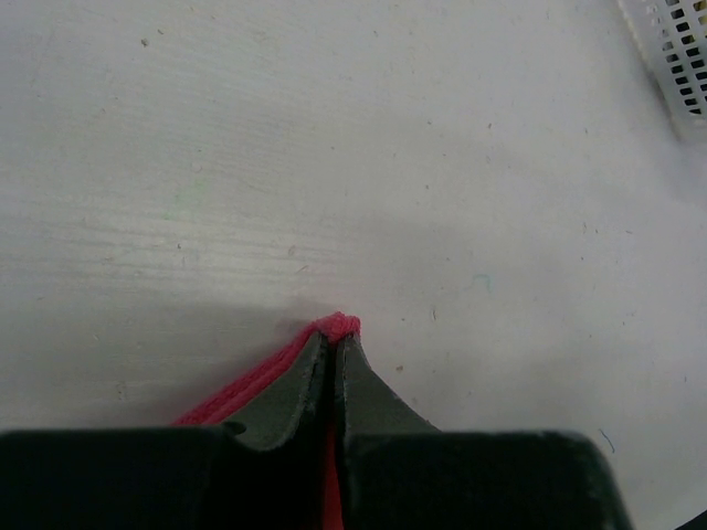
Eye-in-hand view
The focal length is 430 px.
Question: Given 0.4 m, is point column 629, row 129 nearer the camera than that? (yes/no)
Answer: Yes

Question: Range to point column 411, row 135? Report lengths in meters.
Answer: Approx. 0.190 m

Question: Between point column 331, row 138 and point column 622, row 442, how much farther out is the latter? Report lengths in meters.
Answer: Approx. 0.114 m

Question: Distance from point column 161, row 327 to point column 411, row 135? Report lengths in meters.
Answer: Approx. 0.129 m

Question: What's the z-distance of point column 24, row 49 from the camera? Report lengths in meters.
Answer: Approx. 0.112 m

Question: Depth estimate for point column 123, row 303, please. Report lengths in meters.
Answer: Approx. 0.121 m

